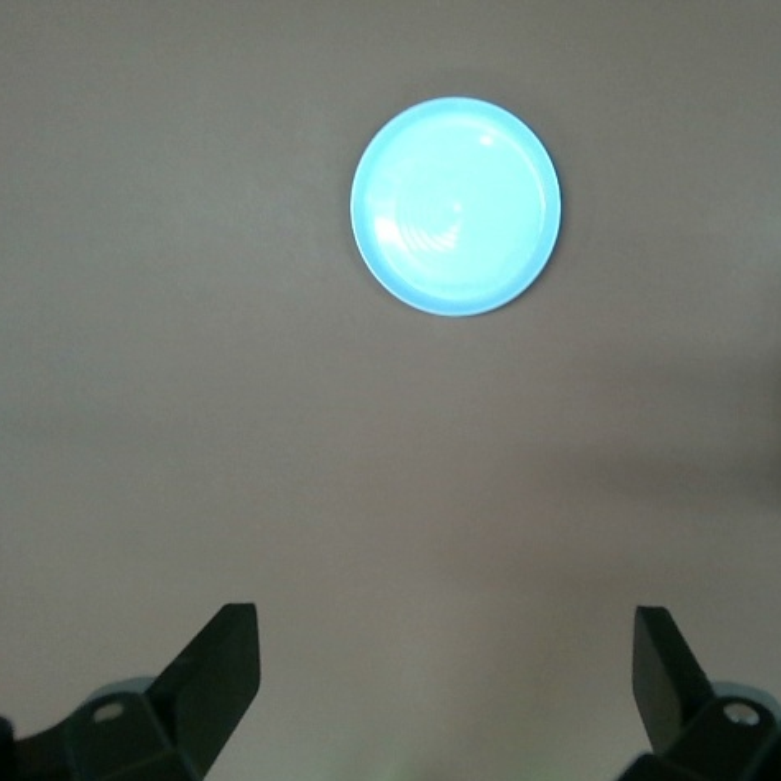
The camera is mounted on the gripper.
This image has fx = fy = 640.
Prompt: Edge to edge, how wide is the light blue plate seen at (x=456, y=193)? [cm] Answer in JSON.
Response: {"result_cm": 18.5}

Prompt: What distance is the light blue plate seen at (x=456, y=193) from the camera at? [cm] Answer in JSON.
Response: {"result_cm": 57.0}

